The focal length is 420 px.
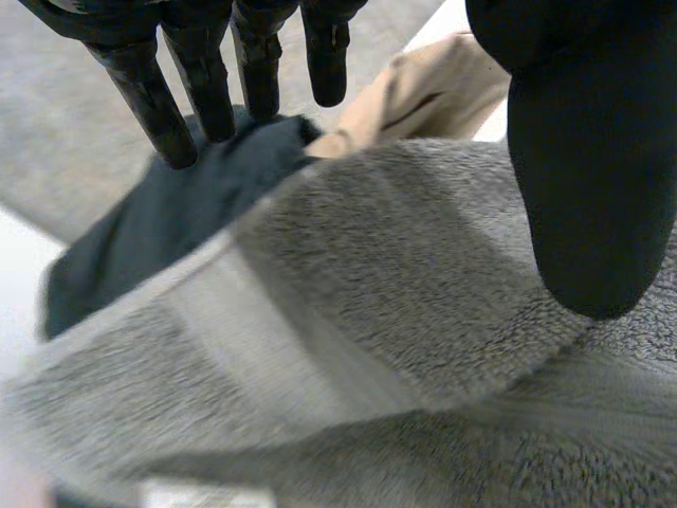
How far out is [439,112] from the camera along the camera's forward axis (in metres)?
0.319

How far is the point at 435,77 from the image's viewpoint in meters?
0.283

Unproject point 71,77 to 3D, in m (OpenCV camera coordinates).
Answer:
(-0.338, -0.227, 0.518)

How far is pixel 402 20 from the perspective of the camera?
0.637m

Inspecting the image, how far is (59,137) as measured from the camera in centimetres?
53.3

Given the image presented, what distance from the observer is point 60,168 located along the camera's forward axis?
54.4cm

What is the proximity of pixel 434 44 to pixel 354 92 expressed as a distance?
398mm

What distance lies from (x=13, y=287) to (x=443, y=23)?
2.021 feet

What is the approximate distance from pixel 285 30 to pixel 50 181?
380 millimetres

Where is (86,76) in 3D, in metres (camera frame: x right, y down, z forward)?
(-0.322, -0.230, 0.523)

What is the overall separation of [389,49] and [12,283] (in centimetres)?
58.7

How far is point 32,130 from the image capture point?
522 mm

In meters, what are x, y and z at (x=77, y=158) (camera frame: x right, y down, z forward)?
(-0.348, -0.132, 0.546)

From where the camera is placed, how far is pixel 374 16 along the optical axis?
0.622 metres

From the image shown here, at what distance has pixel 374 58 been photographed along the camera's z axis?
64.1 centimetres

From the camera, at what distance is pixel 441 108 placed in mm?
317
